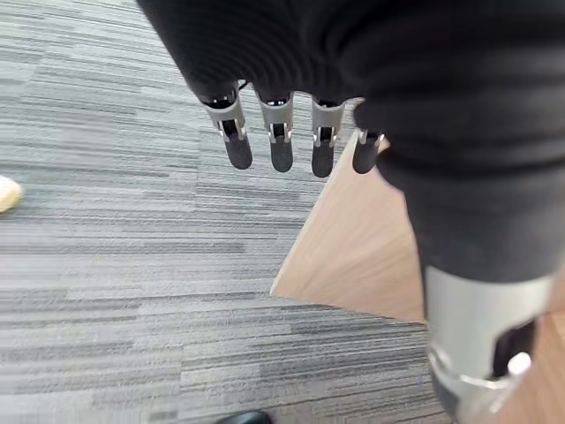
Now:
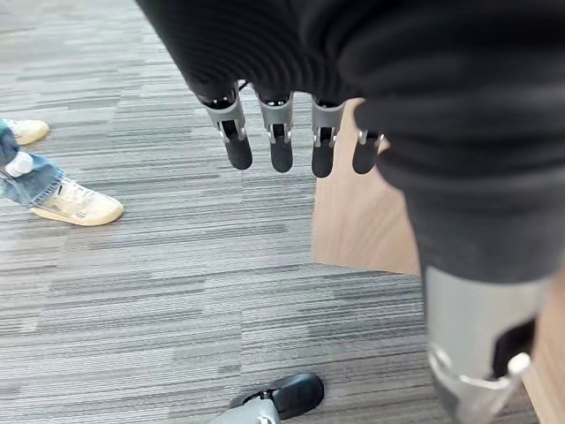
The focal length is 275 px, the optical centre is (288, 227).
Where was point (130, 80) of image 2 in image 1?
[60, 34]
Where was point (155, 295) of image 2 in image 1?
[71, 321]
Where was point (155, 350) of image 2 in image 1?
[68, 392]
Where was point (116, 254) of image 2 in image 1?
[18, 264]
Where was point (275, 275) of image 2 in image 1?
[227, 302]
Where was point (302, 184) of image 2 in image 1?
[266, 198]
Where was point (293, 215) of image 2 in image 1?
[253, 234]
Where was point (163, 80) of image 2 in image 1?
[105, 43]
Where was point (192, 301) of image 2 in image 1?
[121, 331]
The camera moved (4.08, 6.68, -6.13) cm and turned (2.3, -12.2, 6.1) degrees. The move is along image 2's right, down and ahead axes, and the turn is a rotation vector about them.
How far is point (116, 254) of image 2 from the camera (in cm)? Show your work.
Same point in image 1: (18, 264)
Lens distortion: small
Corrected for the turn = (18, 264) rotated by (-2.3, 12.2, -6.1) degrees = (118, 290)
Shift in y = 290 − 254 = 36 px
Pixels from centre = 290 − 227 = 63 px
Depth = (focal length × move down − pixels from centre × move ahead) ÷ shift = (275 × 6.68 − 63 × (-6.13)) ÷ 36 = (1837 − (-386.19)) ÷ 36 = 2223.19 ÷ 36 = 61.8 cm
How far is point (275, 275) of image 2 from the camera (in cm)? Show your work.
Same point in image 1: (227, 302)
Lens distortion: small
Corrected for the turn = (227, 302) rotated by (-2.3, 12.2, -6.1) degrees = (295, 315)
Shift in y = 315 − 275 = 40 px
Pixels from centre = 315 − 227 = 88 px
Depth = (focal length × move down − pixels from centre × move ahead) ÷ shift = (275 × 6.68 − 88 × (-6.13)) ÷ 40 = (1837 − (-539.44)) ÷ 40 = 2376.44 ÷ 40 = 59.4 cm
